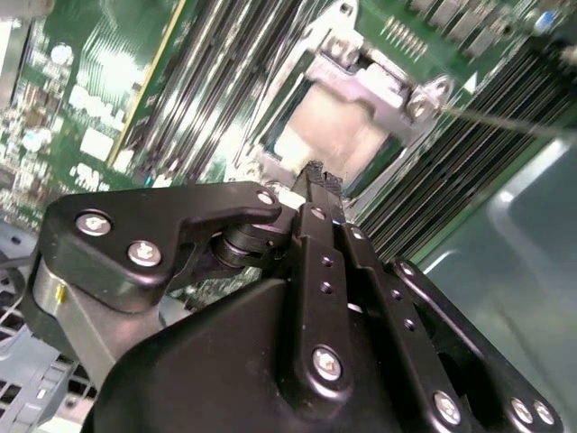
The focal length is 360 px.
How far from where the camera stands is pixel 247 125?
0.169 metres

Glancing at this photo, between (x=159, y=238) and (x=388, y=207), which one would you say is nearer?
(x=159, y=238)

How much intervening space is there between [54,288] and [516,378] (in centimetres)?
10.8

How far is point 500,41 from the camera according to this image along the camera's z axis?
15.1 cm

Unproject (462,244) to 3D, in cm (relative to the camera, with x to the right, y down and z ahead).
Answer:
(9.5, 1.6, 19.3)

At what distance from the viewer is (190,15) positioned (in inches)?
5.21

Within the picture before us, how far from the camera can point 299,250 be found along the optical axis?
0.095 m

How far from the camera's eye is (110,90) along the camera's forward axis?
16.3 centimetres

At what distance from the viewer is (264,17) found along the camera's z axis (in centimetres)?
14.6

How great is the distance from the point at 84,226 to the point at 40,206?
0.160 meters

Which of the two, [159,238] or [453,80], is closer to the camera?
[159,238]

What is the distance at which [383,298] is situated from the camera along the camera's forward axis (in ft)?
0.295

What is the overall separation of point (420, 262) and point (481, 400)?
133 millimetres

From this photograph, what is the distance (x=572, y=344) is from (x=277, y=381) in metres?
0.122

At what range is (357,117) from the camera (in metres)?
0.162

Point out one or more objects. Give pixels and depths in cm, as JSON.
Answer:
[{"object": "thin metal lever rod", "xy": [508, 124], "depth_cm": 16.7}, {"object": "silvery cpu cover", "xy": [384, 86], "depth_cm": 15.5}]

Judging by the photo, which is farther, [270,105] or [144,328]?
[270,105]

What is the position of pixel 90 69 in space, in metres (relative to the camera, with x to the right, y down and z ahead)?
(-0.088, -0.065, 0.159)
